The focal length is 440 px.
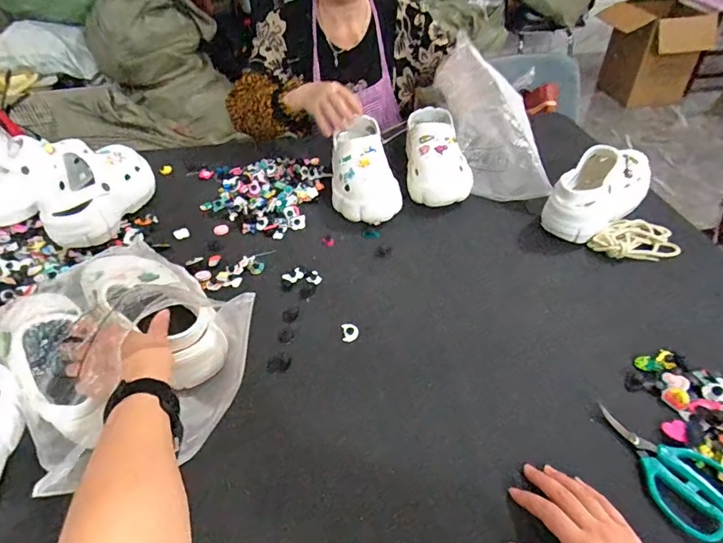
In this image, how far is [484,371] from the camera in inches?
22.45

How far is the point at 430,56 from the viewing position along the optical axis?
3.677 feet

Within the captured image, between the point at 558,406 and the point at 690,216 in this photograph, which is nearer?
the point at 558,406

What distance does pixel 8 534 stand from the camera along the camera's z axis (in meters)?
0.45

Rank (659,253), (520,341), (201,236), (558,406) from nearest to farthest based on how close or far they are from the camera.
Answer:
1. (558,406)
2. (520,341)
3. (659,253)
4. (201,236)

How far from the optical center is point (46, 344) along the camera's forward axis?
463mm

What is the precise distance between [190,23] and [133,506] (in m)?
2.72

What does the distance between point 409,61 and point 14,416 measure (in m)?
1.07

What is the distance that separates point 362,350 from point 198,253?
0.36 metres

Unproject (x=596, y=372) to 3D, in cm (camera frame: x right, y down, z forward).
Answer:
(29.8, 12.8, 53.8)

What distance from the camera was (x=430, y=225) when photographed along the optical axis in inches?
31.43

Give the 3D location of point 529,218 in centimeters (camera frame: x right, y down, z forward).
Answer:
(30.1, -9.3, 77.9)

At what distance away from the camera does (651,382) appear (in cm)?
51.1

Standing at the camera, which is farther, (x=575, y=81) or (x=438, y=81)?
(x=575, y=81)

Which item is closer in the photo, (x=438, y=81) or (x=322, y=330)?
(x=322, y=330)

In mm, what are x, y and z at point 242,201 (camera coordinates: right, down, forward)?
(-230, -135, 866)

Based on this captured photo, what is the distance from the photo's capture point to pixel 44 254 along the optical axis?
780mm

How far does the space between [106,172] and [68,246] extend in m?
0.15

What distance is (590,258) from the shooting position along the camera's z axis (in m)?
0.70

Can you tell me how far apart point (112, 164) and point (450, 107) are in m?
0.67

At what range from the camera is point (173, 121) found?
2464 millimetres

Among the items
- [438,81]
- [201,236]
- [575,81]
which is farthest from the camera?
[575,81]

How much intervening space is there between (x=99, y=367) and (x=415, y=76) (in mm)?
1012
